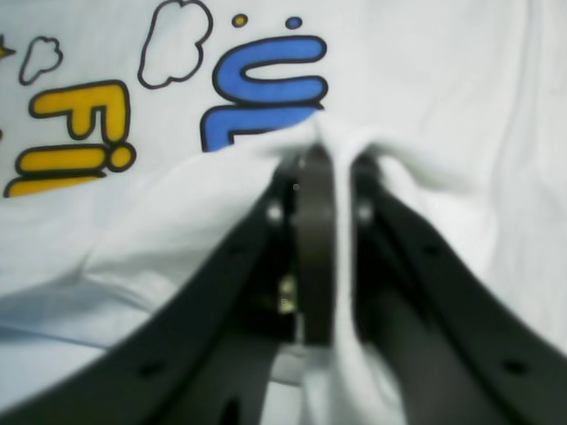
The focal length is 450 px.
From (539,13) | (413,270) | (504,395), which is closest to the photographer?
(504,395)

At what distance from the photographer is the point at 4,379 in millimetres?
252

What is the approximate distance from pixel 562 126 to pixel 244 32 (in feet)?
0.632

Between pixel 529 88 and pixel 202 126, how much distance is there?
0.180 metres

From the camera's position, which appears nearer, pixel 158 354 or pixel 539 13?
pixel 158 354

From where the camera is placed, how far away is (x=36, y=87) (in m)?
0.320

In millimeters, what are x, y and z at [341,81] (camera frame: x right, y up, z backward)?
(33, 74, -250)

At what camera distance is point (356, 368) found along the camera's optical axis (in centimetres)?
9.7

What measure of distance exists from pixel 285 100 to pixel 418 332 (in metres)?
0.203

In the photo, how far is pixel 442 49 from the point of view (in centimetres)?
24.0

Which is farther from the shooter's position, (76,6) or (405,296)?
(76,6)

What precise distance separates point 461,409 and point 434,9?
249mm

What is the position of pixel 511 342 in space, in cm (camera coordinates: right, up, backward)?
(3.2, -1.8, -5.9)

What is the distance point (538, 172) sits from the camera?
20.0 cm

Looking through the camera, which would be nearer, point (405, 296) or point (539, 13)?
point (405, 296)

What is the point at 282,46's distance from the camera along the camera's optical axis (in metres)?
0.271

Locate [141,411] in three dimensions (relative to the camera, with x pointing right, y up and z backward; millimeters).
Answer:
(-16, -22, -53)

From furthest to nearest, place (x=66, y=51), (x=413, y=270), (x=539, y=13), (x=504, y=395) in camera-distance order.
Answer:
1. (x=66, y=51)
2. (x=539, y=13)
3. (x=413, y=270)
4. (x=504, y=395)

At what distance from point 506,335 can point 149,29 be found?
309 mm

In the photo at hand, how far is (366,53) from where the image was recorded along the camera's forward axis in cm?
25.3

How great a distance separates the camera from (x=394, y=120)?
0.232 metres

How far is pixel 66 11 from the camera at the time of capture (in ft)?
1.118

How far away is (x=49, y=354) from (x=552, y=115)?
28.4 cm
